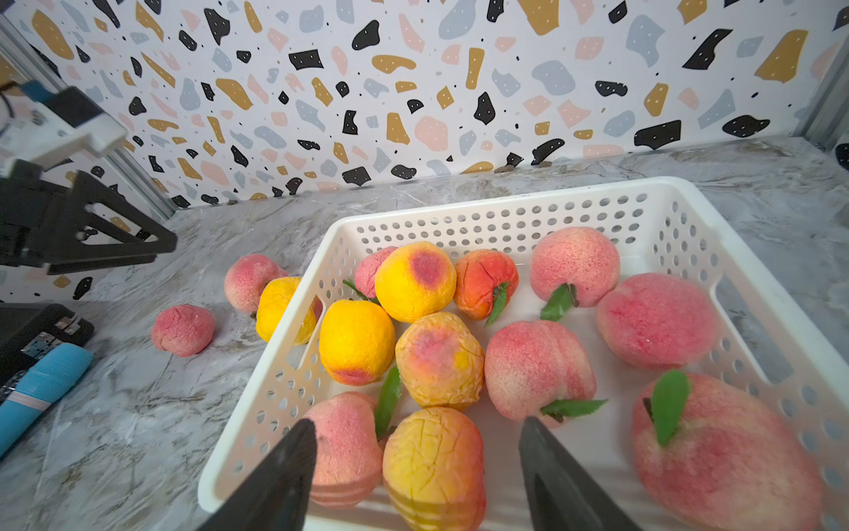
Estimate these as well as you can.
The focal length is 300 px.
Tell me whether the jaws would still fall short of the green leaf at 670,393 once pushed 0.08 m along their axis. No.
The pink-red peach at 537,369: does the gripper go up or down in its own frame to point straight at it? You'd move down.
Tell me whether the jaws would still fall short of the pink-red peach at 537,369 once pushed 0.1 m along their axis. No.
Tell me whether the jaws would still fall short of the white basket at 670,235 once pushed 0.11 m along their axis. Yes.
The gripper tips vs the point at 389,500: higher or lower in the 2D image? In the 2D image, the gripper tips appear higher than the point at 389,500.
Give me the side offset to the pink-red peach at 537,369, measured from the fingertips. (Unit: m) Best guess: 0.074 m right.
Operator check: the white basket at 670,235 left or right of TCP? Right, judging by the image.
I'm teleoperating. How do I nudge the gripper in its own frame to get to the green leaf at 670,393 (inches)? You'd move 5.1 in right, 1.4 in down and 1.9 in forward.
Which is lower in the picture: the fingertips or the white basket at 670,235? The fingertips are lower in the picture.
